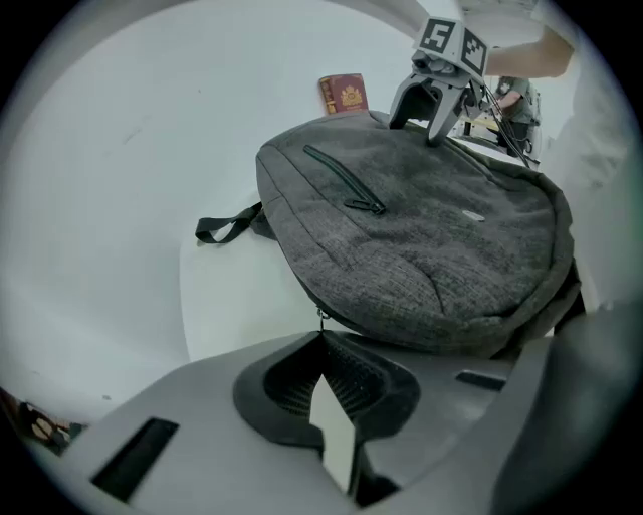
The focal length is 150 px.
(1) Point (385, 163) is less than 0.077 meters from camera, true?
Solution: No
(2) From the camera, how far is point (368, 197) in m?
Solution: Maybe 0.146 meters.
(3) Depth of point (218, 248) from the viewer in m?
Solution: The depth is 0.237 meters.
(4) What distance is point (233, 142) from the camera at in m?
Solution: Close to 0.294 meters.
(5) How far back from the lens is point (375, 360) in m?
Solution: Looks like 0.065 meters.
